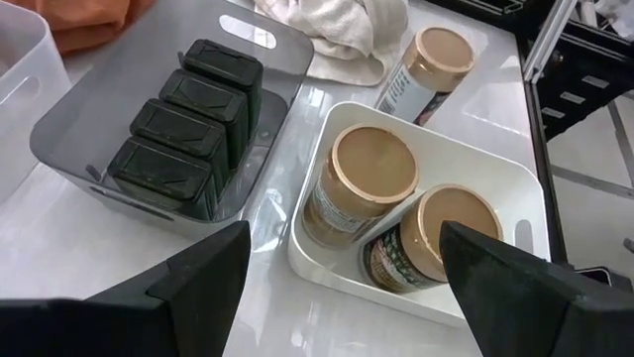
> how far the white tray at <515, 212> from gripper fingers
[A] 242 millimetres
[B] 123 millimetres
[A] 242 millimetres
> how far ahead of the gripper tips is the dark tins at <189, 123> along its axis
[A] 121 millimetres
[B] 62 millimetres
[A] 121 millimetres
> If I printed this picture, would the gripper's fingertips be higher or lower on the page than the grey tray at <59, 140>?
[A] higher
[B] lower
[B] lower
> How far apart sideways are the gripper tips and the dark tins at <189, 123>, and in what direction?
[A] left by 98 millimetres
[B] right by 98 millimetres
[A] left by 98 millimetres
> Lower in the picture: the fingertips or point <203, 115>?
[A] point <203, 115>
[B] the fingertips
[B] the fingertips
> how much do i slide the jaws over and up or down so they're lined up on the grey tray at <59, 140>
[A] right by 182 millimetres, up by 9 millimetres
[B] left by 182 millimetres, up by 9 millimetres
[B] left by 182 millimetres, up by 9 millimetres
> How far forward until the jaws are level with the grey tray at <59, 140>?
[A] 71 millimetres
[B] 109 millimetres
[B] 109 millimetres
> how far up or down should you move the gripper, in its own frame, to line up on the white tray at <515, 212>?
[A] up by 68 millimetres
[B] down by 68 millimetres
[B] down by 68 millimetres
